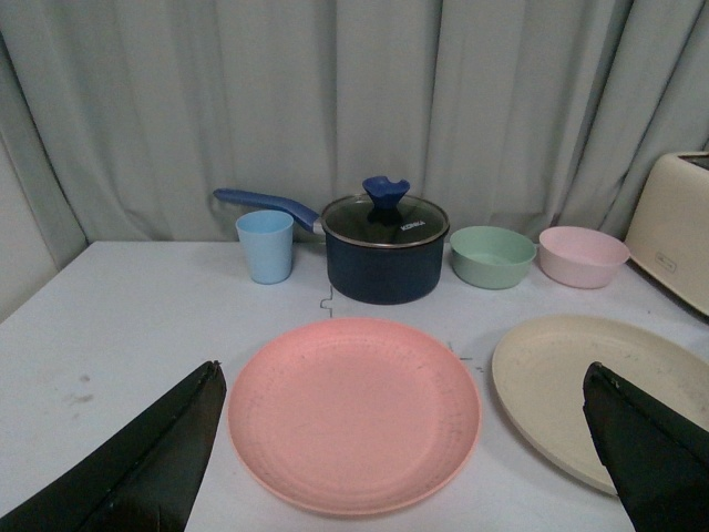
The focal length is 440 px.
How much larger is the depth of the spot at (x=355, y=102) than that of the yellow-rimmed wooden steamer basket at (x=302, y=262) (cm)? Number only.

can't see any yellow-rimmed wooden steamer basket

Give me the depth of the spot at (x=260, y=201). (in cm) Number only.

62.8

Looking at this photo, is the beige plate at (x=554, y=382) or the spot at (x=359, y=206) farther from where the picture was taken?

spot at (x=359, y=206)

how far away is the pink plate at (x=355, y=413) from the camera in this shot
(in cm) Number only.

41.7

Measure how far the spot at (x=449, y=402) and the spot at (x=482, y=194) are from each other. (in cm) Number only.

34.2

